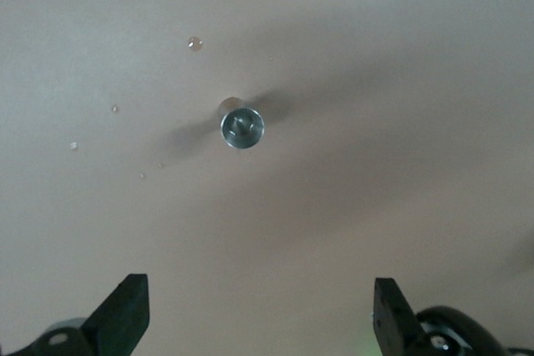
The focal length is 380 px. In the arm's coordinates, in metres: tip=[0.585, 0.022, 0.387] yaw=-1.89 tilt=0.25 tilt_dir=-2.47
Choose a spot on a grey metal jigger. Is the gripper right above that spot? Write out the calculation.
Grey metal jigger: at (241, 122)
Where the gripper would land: (220, 136)
Offset right in the image ≈ 0.021 m
Offset up in the image ≈ 0.035 m
Image right, in the arm's axes = (cos(yaw), sin(yaw)) = (cos(-1.89), sin(-1.89)) = (-0.314, -0.949)
Image up, in the arm's axes = (-sin(yaw), cos(yaw)) = (0.949, -0.314)
Move = offset right × image right + offset up × image up = 0.021 × (-0.314, -0.949) + 0.035 × (0.949, -0.314) = (0.027, -0.031) m
New position = tip + move = (0.585, 0.022) + (0.027, -0.031) = (0.612, -0.009) m
Length of the move = √(0.027² + (-0.031)²) = 0.041 m
Lined up (within 0.02 m)? 0.041 ≥ 0.02, so no
